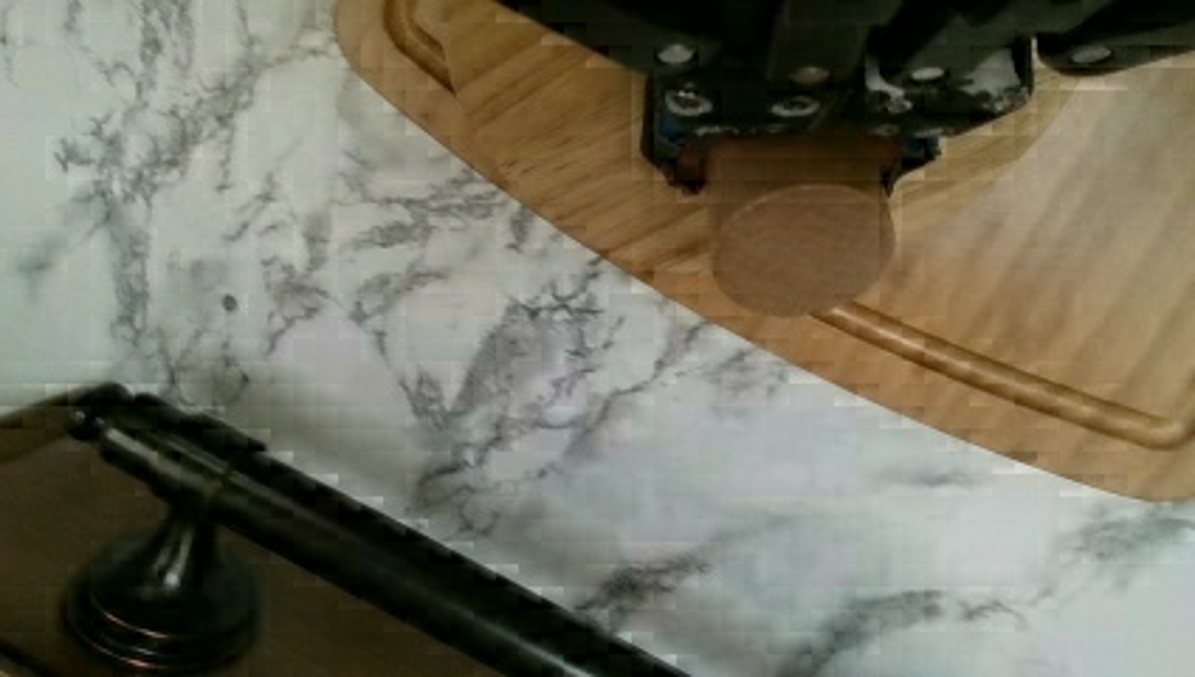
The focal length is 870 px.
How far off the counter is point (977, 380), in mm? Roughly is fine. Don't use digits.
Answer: sixteen millimetres
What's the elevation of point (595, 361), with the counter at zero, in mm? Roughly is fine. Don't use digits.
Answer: zero millimetres
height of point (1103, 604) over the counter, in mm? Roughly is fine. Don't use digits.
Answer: zero millimetres
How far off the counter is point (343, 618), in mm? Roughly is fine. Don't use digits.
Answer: fifty-four millimetres
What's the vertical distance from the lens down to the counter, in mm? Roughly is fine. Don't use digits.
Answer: two hundred seventy-seven millimetres
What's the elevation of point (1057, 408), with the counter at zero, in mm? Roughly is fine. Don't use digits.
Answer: sixteen millimetres
